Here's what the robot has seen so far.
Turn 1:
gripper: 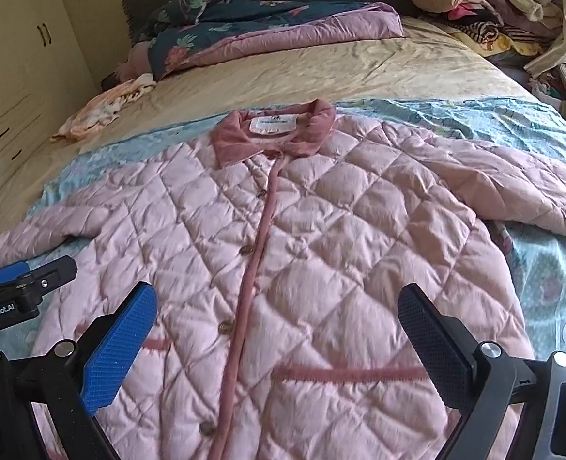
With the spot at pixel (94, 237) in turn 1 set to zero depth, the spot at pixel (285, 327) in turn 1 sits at -0.19 metres.
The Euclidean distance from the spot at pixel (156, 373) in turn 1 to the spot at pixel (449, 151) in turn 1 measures 0.46 metres.
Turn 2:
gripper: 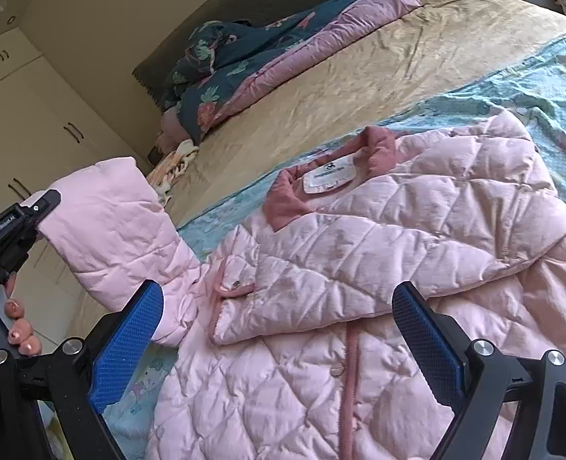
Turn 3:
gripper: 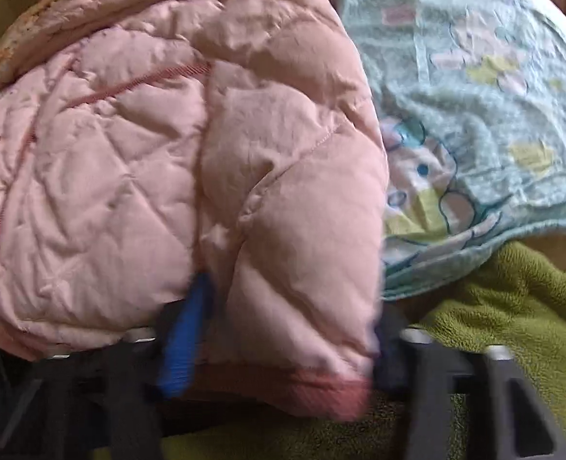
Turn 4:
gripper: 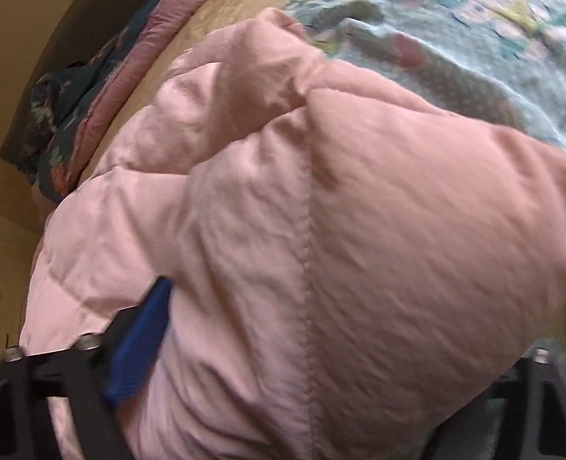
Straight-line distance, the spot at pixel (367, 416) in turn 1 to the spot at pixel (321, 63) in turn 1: 0.98 metres.
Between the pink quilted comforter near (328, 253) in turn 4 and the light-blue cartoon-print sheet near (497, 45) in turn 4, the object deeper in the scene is the light-blue cartoon-print sheet.
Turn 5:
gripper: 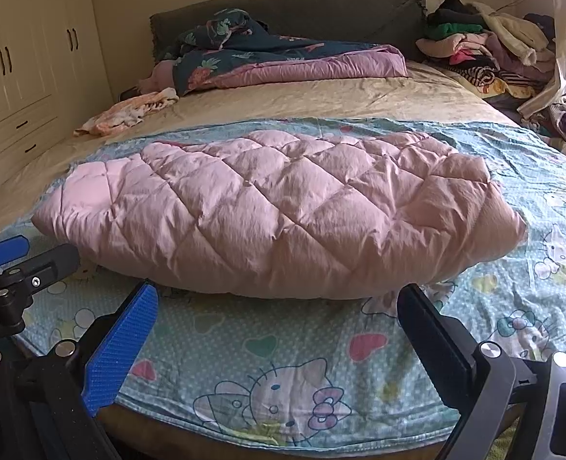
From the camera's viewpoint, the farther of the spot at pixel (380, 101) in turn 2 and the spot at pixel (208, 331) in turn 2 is the spot at pixel (380, 101) in turn 2.
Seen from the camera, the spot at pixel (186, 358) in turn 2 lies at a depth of 0.39 metres.
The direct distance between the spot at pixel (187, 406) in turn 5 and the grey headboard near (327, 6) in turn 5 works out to 2.30 metres.
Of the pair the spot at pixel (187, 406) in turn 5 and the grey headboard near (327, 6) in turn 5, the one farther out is the grey headboard near (327, 6) in turn 5.
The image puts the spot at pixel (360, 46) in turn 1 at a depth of 0.96 metres.
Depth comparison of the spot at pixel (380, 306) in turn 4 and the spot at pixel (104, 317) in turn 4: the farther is the spot at pixel (104, 317) in turn 4.
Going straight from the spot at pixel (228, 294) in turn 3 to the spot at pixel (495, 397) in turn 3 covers 0.09 metres.
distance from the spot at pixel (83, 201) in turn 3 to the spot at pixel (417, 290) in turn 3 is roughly 0.17 metres
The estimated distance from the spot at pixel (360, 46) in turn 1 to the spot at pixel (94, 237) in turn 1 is 1.09 metres.
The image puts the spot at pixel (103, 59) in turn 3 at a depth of 0.20 metres.
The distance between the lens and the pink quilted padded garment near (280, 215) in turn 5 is 0.27 metres.
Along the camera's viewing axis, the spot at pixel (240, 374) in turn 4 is 0.07 metres out.
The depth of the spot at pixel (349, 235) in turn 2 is 0.32 metres.
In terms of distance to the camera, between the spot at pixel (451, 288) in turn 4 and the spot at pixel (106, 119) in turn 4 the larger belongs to the spot at pixel (106, 119) in turn 4.
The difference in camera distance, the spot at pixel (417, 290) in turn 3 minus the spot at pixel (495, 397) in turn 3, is 0.07 metres.
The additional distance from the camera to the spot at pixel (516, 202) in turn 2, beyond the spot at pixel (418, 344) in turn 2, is 0.12 metres.
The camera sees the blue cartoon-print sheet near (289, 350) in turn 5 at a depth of 0.27 metres.
